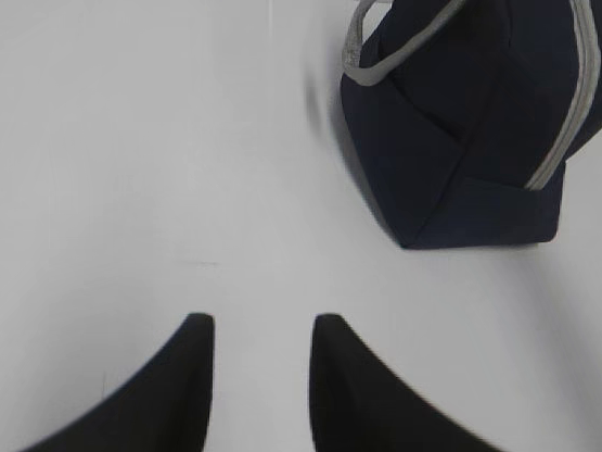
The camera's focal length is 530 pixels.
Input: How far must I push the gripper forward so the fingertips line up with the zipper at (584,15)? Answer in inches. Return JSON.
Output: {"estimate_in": 9.5}
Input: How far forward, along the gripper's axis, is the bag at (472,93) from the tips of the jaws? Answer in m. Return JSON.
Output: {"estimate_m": 0.253}
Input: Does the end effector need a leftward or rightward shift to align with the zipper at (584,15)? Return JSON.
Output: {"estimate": "right"}
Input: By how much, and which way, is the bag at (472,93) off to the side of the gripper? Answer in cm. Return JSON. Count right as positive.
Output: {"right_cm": 13.5}
